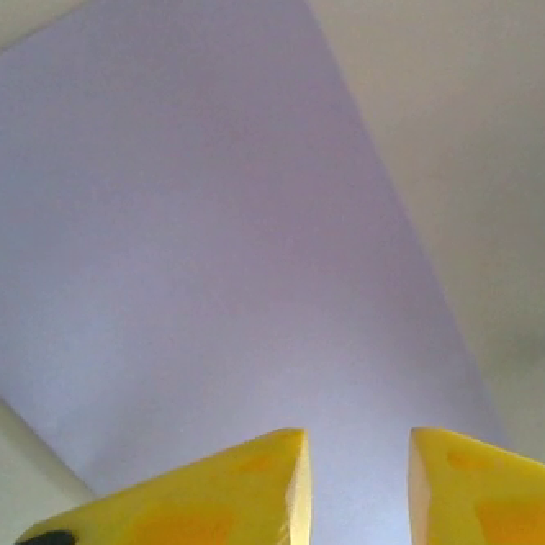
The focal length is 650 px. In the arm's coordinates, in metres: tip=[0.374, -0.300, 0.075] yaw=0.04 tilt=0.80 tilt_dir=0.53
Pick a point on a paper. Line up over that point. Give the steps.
Paper: at (184, 223)
Going straight down, the gripper lands at: (176, 368)
Offset right in the image ≈ 0.002 m
Offset up in the image ≈ 0.031 m
Image right, in the arm's axes = (cos(yaw), sin(yaw)) = (cos(0.04), sin(0.04)) = (0.999, 0.040)
Image up, in the arm's axes = (-sin(yaw), cos(yaw)) = (-0.040, 0.999)
Move = offset right × image right + offset up × image up = 0.002 × (0.999, 0.040) + 0.031 × (-0.040, 0.999) = (0.001, 0.031) m
Target = tip + move = (0.374, -0.300) + (0.001, 0.031) = (0.375, -0.269) m
Distance to move = √(0.001² + 0.031²) = 0.031 m
Lined up before the move (within 0.02 m)? 0.031 ≥ 0.02, so no
